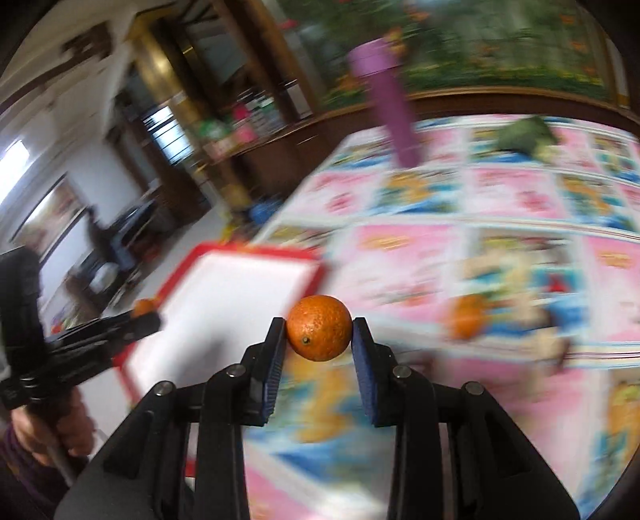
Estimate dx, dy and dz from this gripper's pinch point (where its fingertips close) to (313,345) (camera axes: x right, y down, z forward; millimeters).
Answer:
(-3, 0, -22)

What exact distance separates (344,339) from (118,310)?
12.527 ft

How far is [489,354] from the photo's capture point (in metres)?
0.143

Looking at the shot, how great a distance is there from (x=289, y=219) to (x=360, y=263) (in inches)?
6.85

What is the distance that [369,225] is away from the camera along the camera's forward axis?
314 mm

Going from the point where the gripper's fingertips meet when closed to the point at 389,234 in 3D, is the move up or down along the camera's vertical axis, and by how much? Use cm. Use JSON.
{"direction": "up", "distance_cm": 7.2}

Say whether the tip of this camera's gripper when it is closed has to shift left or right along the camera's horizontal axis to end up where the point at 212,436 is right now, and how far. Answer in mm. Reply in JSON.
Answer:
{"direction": "left", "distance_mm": 28}

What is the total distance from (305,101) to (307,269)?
137.3 cm

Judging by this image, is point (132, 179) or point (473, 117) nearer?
point (473, 117)

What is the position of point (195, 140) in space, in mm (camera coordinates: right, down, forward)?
(-1100, -1118, 1838)

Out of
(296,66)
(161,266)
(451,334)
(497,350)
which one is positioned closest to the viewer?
(497,350)

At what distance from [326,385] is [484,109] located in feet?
4.162

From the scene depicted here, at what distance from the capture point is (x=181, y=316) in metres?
0.319

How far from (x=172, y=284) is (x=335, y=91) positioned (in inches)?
54.17

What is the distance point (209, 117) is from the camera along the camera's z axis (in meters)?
1.702

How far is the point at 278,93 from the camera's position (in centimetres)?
130.5

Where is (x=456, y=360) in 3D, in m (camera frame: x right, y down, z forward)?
(0.105, 0.073, 0.154)

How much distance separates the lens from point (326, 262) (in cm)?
29.9

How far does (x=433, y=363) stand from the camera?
16.1 cm

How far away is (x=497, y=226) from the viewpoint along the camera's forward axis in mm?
217

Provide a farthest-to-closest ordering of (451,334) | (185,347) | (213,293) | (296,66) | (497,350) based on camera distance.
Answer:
(296,66) > (213,293) > (185,347) > (451,334) > (497,350)

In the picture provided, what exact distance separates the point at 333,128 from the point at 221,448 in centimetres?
153.5

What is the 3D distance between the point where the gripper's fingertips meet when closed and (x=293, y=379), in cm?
10.2

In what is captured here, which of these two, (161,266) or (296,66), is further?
(161,266)

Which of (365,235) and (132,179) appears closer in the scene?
(365,235)

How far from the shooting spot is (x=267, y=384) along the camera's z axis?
0.246 feet

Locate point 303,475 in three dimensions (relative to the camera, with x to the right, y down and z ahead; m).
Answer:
(-0.010, 0.158, 0.133)
